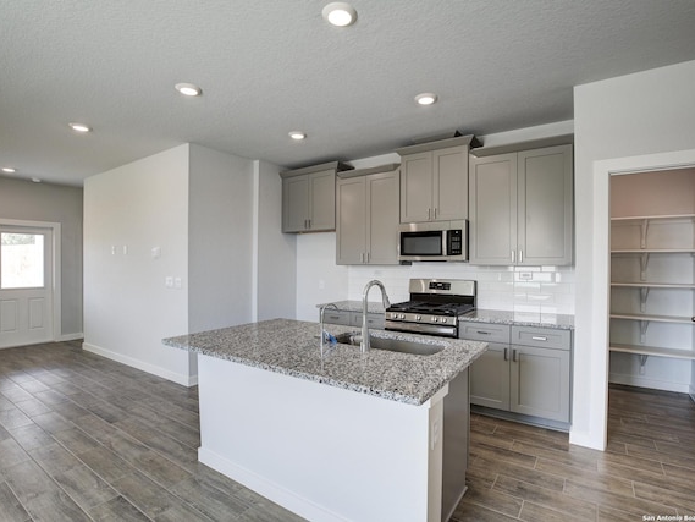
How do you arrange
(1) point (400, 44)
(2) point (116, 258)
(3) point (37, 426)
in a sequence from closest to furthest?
(1) point (400, 44) → (3) point (37, 426) → (2) point (116, 258)

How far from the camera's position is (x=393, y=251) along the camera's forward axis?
13.3ft

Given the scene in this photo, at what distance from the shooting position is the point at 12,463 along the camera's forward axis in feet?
8.39

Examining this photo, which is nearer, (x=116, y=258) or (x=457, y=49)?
(x=457, y=49)

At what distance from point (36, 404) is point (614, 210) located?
6295mm

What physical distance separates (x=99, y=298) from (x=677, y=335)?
723 centimetres

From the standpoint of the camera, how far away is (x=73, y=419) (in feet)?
10.6

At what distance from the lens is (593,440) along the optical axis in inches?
104

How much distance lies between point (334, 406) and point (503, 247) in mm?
2326

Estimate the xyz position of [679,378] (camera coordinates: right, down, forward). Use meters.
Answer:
(3.47, 1.22, 3.73)

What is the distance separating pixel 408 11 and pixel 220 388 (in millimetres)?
2442

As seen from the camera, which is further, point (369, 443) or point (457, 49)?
point (457, 49)

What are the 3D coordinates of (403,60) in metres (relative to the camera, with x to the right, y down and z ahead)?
(0.36, -1.29, 2.34)

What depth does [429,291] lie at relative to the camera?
4.07 metres

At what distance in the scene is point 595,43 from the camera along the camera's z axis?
2122mm

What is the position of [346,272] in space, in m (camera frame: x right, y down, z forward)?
(-0.01, 0.14, 4.82)

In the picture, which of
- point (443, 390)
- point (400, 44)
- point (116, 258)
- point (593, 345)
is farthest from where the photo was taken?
point (116, 258)

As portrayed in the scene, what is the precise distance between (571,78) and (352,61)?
1.56 meters

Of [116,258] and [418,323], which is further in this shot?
[116,258]

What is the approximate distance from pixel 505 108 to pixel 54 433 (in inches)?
178

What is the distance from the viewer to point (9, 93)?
9.31 ft

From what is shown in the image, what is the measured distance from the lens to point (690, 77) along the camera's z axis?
2302 mm

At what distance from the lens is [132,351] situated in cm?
481
